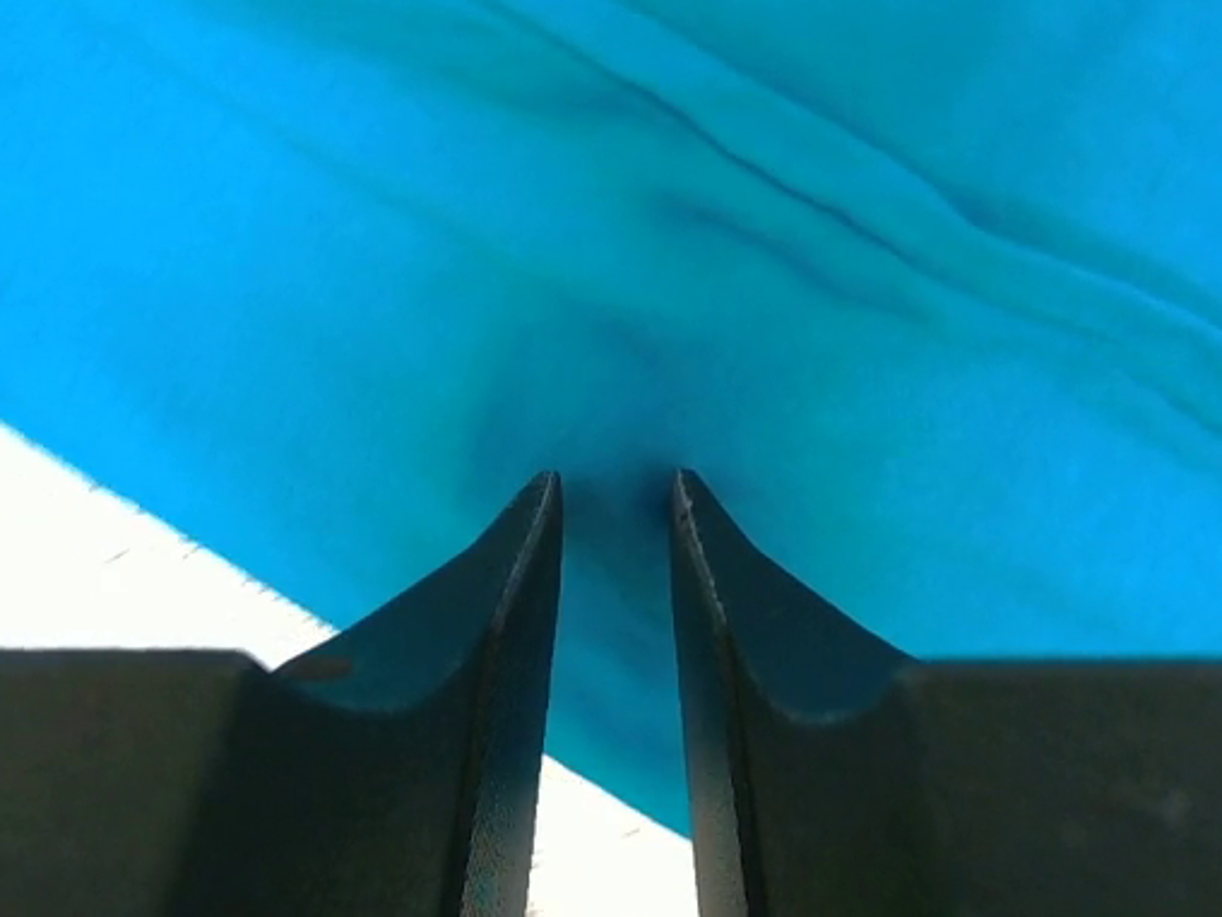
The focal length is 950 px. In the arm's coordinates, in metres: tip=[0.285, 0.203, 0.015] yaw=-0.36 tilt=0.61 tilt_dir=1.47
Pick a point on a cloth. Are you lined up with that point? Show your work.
Cloth: pixel (350, 157)
Going straight down, the gripper lands at: (613, 491)
Gap right in the image ≈ -0.042 m
Gap up in the image ≈ 0.052 m
Image right, in the arm's axes = (cos(yaw), sin(yaw)) = (cos(-0.36), sin(-0.36)) = (0.936, -0.352)
Image up, in the arm's axes = (-sin(yaw), cos(yaw)) = (0.352, 0.936)
Move = gap right × image right + gap up × image up = -0.042 × (0.936, -0.352) + 0.052 × (0.352, 0.936) = (-0.021, 0.063) m
New position = tip + move = (0.285, 0.203) + (-0.021, 0.063) = (0.264, 0.266) m
Length of the move = √((-0.021)² + 0.063²) = 0.066 m
Lined up (within 0.02 m)? 0.066 ≥ 0.02, so no
